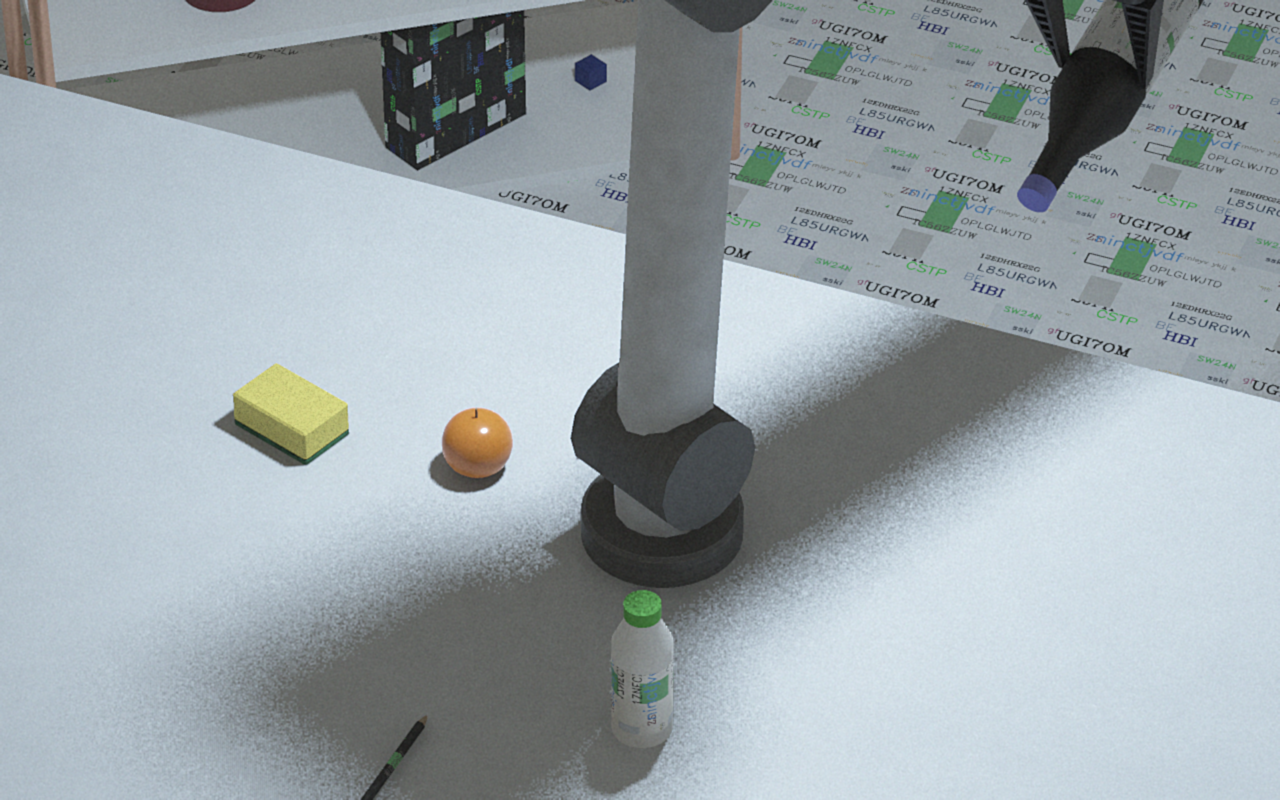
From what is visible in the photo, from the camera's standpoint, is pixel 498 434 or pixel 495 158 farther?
pixel 495 158

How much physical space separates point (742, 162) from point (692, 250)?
65.73 inches

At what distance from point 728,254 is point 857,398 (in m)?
1.170

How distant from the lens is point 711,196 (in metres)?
3.569

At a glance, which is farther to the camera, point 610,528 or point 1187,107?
point 1187,107

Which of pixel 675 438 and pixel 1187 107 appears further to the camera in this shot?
pixel 1187 107

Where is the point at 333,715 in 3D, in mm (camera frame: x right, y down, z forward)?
(-249, 256, 3663)

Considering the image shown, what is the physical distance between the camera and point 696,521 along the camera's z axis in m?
3.750

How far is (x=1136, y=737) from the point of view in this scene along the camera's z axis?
3645 millimetres

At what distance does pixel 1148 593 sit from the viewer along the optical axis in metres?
3.776

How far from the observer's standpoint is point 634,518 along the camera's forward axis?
3773 millimetres

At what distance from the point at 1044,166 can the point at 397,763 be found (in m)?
0.784

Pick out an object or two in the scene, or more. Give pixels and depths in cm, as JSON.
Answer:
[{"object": "sponge", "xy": [291, 414], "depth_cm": 389.3}]

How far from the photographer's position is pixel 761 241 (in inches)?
202.35

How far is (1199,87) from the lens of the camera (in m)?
5.366

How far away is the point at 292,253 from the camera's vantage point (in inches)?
162.28

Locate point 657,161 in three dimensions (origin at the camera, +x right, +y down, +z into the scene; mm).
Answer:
(14, -187, 3542)

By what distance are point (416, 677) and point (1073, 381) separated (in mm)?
680
